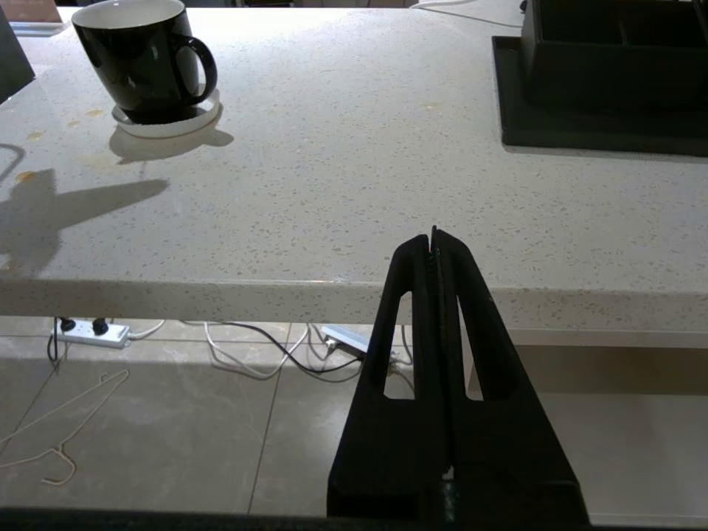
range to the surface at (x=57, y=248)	0.333 metres
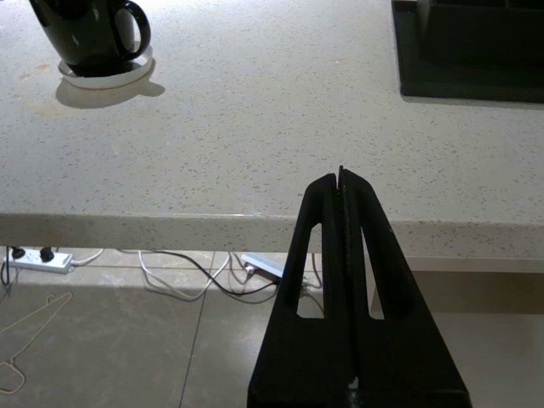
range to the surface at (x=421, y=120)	0.357 metres
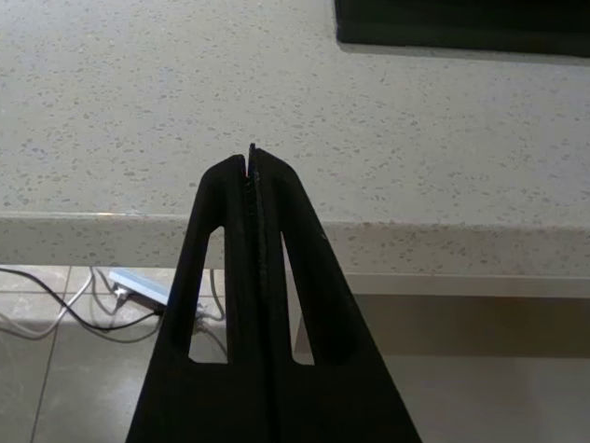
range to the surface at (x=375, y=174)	0.312 metres
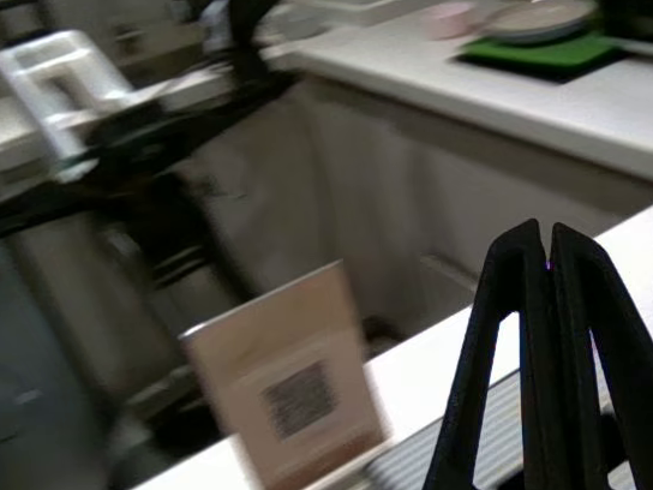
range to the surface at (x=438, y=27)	1.585 metres
